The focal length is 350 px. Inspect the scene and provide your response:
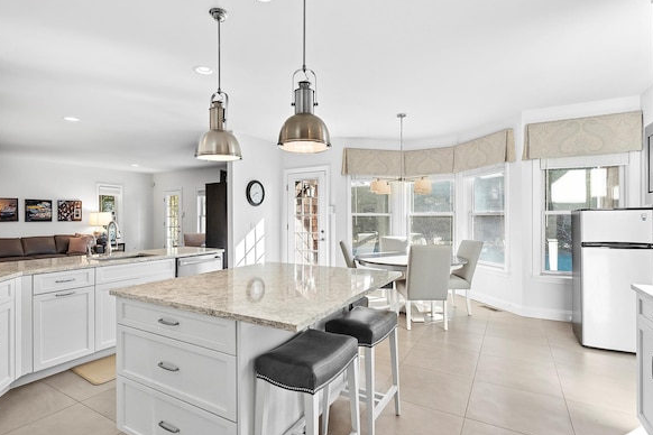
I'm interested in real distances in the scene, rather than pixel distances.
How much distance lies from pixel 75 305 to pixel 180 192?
21.6 ft

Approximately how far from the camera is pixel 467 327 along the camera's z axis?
12.9 ft

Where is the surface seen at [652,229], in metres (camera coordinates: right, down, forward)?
(2.81, 0.10, 3.14)

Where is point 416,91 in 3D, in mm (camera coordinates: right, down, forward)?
(933, -1311, 3694)

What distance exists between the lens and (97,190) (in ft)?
26.6

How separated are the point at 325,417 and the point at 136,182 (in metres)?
8.89

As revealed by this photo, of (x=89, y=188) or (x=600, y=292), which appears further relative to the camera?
(x=89, y=188)

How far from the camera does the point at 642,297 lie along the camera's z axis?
192cm

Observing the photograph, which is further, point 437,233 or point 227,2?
point 437,233

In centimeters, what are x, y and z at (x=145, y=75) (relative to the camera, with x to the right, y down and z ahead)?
(-164, -128, 314)

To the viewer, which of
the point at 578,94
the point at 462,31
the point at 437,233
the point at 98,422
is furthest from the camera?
the point at 437,233

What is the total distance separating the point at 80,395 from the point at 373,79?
3.46 metres

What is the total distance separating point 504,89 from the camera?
3.64 m

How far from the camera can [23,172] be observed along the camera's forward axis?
22.9ft

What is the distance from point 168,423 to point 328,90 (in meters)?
3.10

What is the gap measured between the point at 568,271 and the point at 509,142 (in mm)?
1706

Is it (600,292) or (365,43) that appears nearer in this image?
(365,43)

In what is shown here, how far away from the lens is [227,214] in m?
5.46

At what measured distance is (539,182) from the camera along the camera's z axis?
4.37m

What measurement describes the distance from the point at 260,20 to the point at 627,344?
4082mm

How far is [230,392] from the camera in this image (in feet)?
4.76

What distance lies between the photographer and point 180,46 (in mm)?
2618

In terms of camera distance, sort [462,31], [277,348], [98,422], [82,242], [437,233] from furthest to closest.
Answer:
[82,242] → [437,233] → [462,31] → [98,422] → [277,348]
